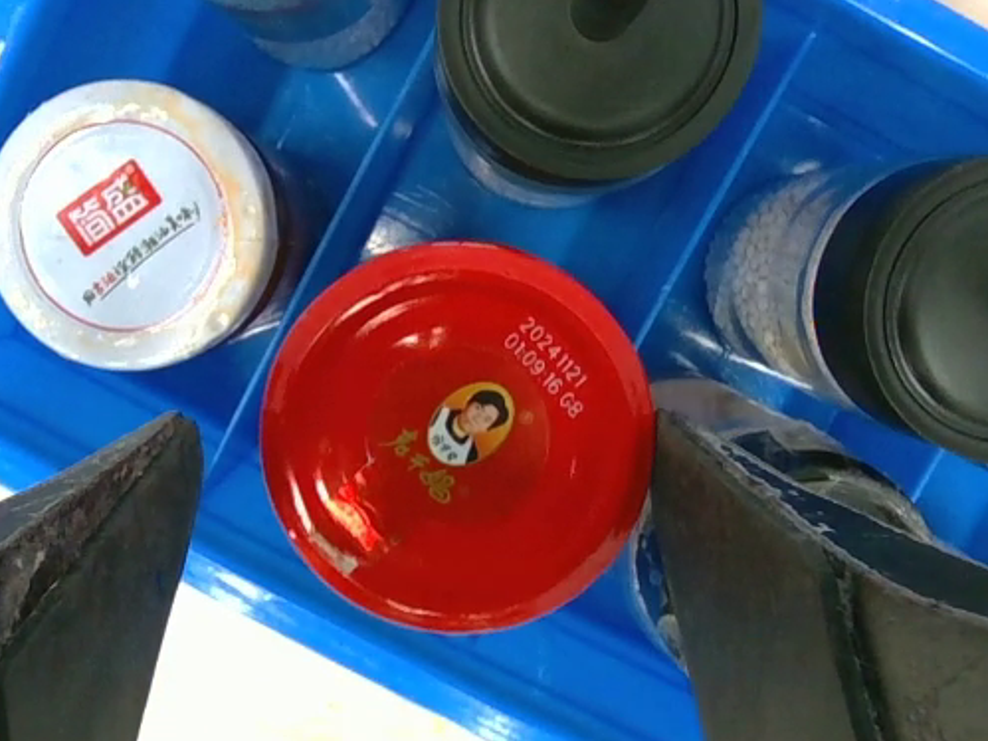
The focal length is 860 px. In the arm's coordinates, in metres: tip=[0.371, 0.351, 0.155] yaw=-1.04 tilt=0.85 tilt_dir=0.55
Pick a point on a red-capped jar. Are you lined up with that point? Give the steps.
Red-capped jar: pixel (460, 419)
Spot straight below the gripper: (423, 429)
Error right in the image ~ 0.006 m
Error up in the image ~ 0.003 m
Image right, in the arm's axes = (cos(yaw), sin(yaw)) = (cos(-1.04), sin(-1.04)) = (0.506, -0.862)
Image up, in the arm's axes = (-sin(yaw), cos(yaw)) = (0.862, 0.506)
Move = error right * image right + error up * image up = 0.006 * (0.506, -0.862) + 0.003 * (0.862, 0.506) = (0.006, -0.004) m
Goal = tip + move = (0.371, 0.351) + (0.006, -0.004) = (0.377, 0.347) m
Length of the move = sqrt(0.006**2 + (-0.004)**2) = 0.007 m
Lined up (within 0.02 m)? 0.007 < 0.02, so yes
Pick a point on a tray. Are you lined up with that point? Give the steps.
Tray: pixel (886, 82)
Spot straight below the gripper: (423, 429)
Error right in the image ~ 0.114 m
Error up in the image ~ 0.077 m
Image right, in the arm's axes = (cos(yaw), sin(yaw)) = (cos(-1.04), sin(-1.04)) = (0.506, -0.862)
Image up, in the arm's axes = (-sin(yaw), cos(yaw)) = (0.862, 0.506)
Move = error right * image right + error up * image up = 0.114 * (0.506, -0.862) + 0.077 * (0.862, 0.506) = (0.124, -0.059) m
Goal = tip + move = (0.371, 0.351) + (0.124, -0.059) = (0.495, 0.292) m
Length of the move = sqrt(0.124**2 + (-0.059)**2) = 0.137 m
Lined up (within 0.02 m)? 0.137 >= 0.02, so no
